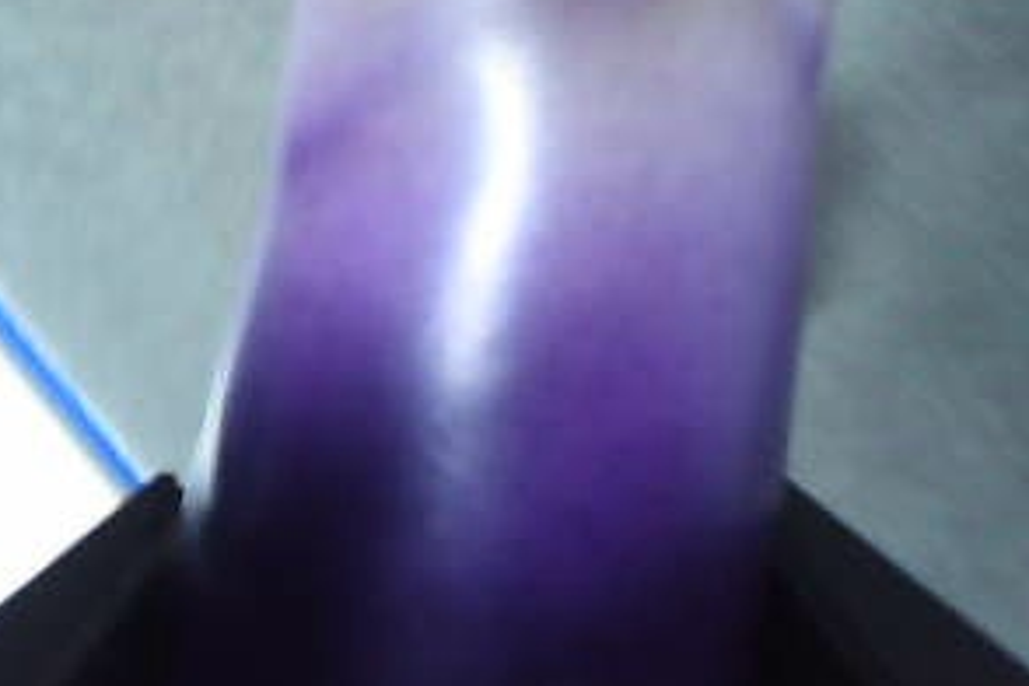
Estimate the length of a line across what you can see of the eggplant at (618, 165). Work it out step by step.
True size: about 3.3 cm
Edge pixels: (283, 131), (812, 186)
Size in the image = sqrt((812 - 283)^2 + (186 - 131)^2) = 532 px
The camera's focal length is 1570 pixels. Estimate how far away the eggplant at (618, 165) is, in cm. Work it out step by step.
Distance = focal length * true size / size in the image = 1570 * 3.3 / 532 = 9.7 cm
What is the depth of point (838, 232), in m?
0.299
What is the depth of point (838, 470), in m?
0.301
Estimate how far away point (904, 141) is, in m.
0.298
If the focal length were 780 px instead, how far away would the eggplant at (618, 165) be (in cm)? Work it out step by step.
Distance = focal length * true size / size in the image = 780 * 3.3 / 532 = 4.8 cm
